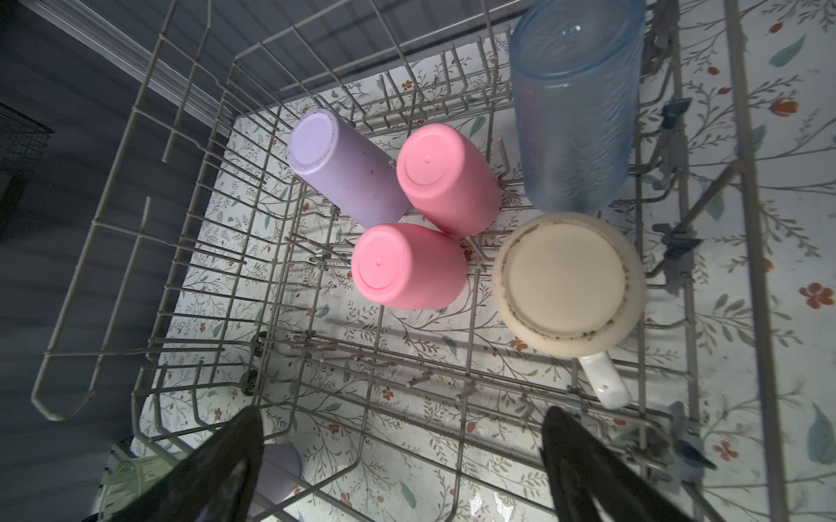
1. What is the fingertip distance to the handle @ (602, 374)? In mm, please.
It's 156 mm.
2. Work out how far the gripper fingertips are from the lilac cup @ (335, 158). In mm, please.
It measures 214 mm.
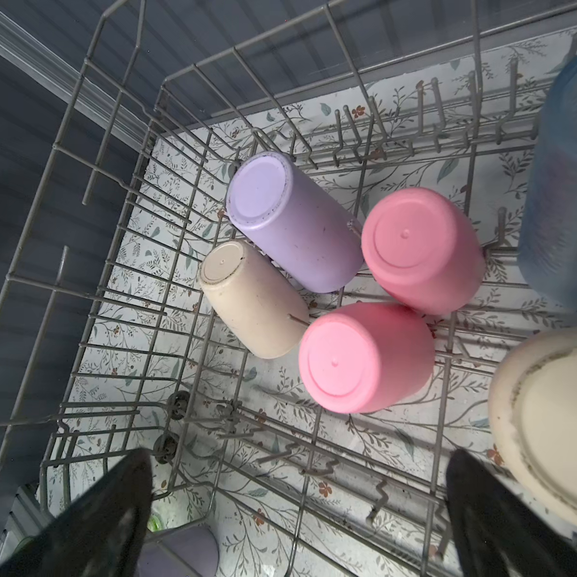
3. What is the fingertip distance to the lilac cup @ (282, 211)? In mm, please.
It's 162 mm.
